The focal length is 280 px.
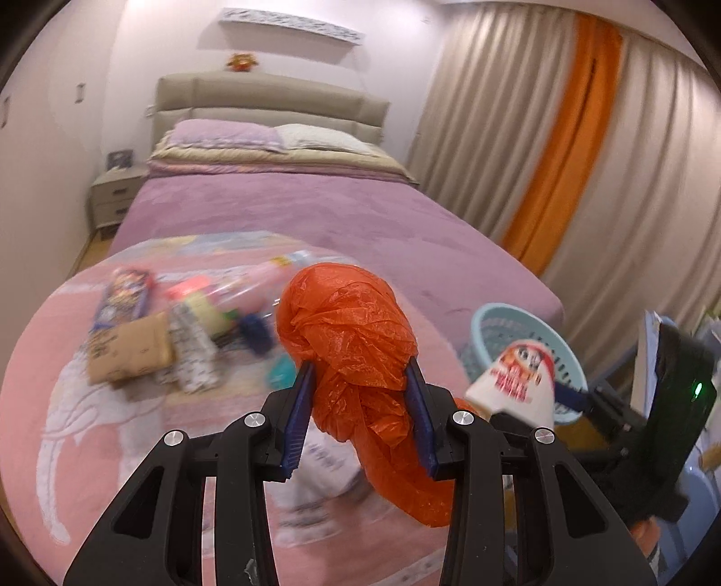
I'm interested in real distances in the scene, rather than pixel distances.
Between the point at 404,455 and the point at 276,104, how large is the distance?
2.205m

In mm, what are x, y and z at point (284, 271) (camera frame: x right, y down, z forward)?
(-84, -29, 294)

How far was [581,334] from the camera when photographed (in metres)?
1.394

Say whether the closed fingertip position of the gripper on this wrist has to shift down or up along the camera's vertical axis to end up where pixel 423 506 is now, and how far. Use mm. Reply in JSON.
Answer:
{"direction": "down", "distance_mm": 59}

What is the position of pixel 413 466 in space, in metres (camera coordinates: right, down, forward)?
(0.022, 0.070, 0.099)

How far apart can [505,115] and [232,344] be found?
2.292m

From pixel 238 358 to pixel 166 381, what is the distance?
0.076 m

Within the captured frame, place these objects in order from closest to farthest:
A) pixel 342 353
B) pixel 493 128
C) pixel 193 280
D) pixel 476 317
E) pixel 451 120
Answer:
pixel 342 353 < pixel 193 280 < pixel 476 317 < pixel 493 128 < pixel 451 120

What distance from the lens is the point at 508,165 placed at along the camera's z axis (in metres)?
1.660

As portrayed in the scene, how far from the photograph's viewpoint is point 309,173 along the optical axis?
1.504 meters

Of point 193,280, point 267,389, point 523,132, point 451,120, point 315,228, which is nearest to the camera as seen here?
point 267,389

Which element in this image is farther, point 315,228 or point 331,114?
point 331,114

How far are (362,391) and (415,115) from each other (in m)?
2.955

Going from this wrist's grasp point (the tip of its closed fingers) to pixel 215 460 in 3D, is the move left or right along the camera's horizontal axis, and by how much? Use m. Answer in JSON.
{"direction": "left", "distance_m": 0.041}

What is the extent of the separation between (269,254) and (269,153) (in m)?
1.276

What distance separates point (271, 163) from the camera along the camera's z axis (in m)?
1.359

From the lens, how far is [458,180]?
2100 mm

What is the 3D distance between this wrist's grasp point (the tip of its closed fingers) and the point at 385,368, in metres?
0.028

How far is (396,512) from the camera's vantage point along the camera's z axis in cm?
17.3

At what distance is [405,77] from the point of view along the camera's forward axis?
2008 millimetres

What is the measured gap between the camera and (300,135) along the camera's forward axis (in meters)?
1.487

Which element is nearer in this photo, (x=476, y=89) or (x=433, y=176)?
(x=476, y=89)

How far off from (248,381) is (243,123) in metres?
1.720

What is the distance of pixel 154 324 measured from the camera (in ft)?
0.596

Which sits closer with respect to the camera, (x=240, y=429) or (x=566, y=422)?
(x=240, y=429)

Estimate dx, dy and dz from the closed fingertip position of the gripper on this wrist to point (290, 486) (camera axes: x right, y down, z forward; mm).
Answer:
(-53, 108, 41)

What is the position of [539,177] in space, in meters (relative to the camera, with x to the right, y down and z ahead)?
(1.231, -0.836, 1.498)
